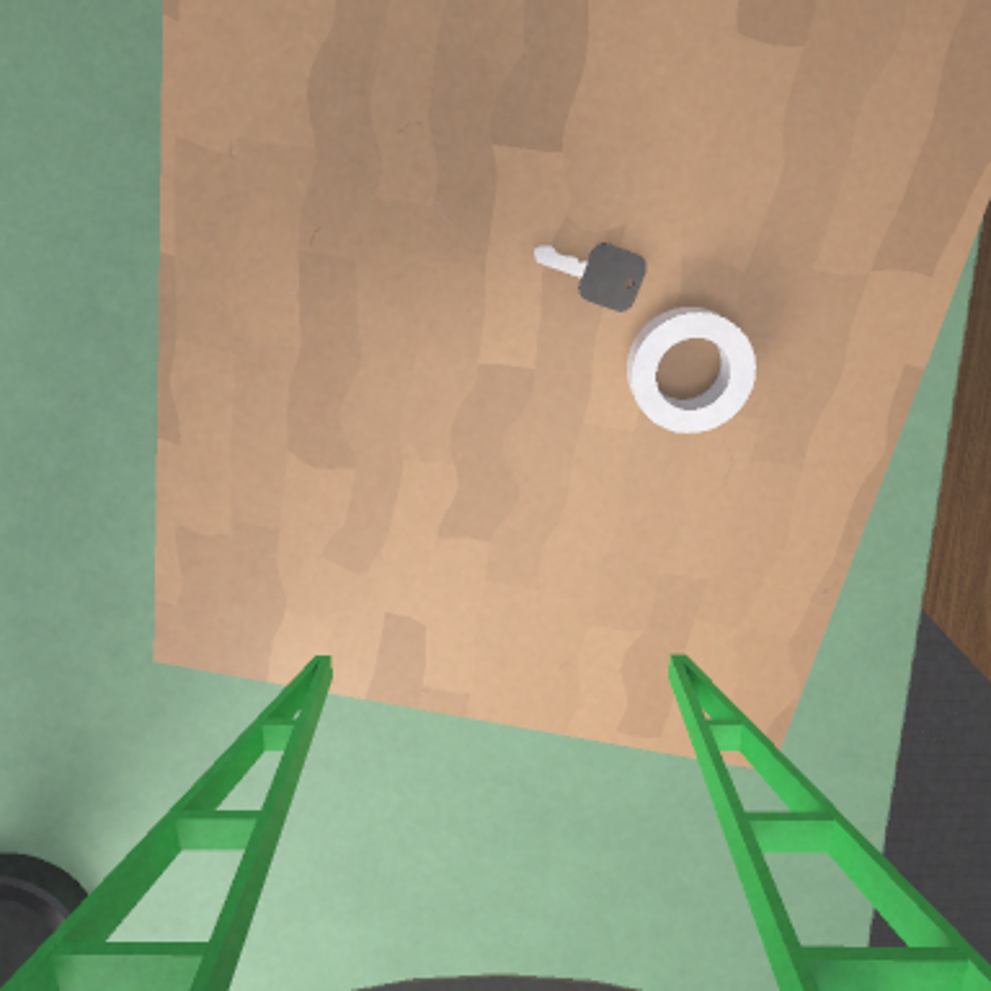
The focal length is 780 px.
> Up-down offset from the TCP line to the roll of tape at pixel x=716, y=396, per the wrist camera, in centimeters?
1.3 up
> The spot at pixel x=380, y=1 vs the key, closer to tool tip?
key
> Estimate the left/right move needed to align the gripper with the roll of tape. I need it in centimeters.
9.7 right
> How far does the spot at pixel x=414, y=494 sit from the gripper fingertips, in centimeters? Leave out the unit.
22.7
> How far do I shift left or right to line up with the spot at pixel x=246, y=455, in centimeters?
12.4 left
